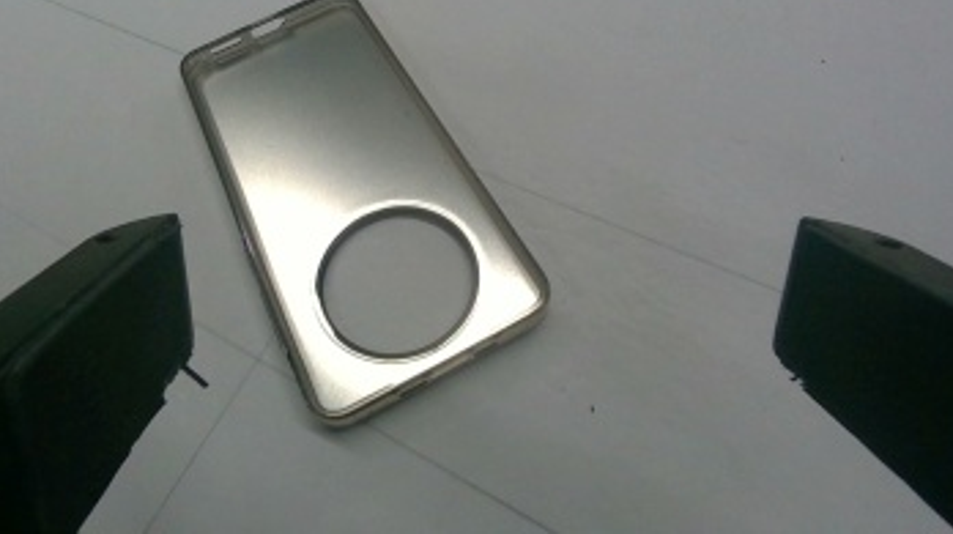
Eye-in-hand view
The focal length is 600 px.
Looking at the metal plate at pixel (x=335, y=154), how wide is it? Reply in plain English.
A grasp on the metal plate at pixel (x=335, y=154) requires a jaw opening of about 8.2 centimetres.
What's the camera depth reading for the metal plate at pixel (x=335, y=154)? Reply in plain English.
In this image, the depth of the metal plate at pixel (x=335, y=154) is roughly 22.7 centimetres.
